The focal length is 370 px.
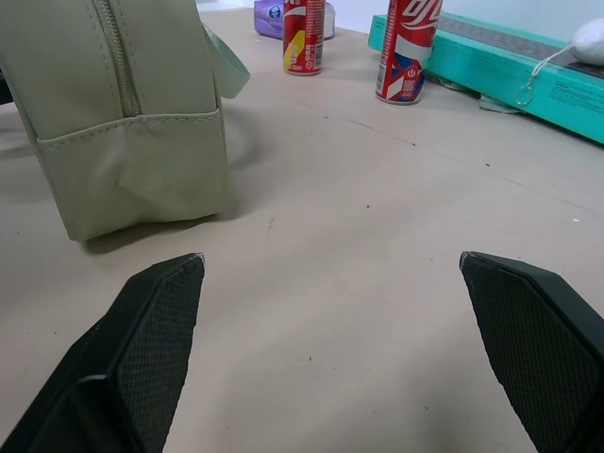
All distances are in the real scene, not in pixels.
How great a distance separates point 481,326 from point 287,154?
0.253 m

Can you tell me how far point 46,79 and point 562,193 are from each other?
0.350 m

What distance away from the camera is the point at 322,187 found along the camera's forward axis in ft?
0.932

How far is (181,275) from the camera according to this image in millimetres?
86

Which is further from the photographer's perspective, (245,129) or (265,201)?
(245,129)

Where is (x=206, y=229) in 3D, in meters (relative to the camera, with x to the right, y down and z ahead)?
(-0.060, 0.002, 0.241)

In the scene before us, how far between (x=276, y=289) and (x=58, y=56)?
150 mm

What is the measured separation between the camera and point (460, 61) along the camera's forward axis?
0.452 metres

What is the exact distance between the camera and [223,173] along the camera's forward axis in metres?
0.224

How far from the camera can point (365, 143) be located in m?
0.351

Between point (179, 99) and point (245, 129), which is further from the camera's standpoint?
point (245, 129)

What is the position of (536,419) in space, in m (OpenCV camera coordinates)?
(0.045, 0.037, 0.071)

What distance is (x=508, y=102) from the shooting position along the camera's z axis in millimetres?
414

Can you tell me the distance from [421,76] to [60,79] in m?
0.369

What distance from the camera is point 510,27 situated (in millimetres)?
531

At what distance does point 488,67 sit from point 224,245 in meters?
0.379

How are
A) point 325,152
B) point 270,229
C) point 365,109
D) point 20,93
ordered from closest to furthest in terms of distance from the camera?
point 20,93
point 270,229
point 325,152
point 365,109

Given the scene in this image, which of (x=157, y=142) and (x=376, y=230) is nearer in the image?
(x=157, y=142)

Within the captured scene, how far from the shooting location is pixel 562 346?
64 mm

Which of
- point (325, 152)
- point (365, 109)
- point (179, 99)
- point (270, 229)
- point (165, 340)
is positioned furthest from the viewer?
point (365, 109)

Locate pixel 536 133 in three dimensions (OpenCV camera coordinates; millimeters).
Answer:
(245, -96, 382)

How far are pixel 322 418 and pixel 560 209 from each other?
24.3cm

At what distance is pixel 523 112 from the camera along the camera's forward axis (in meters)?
0.411
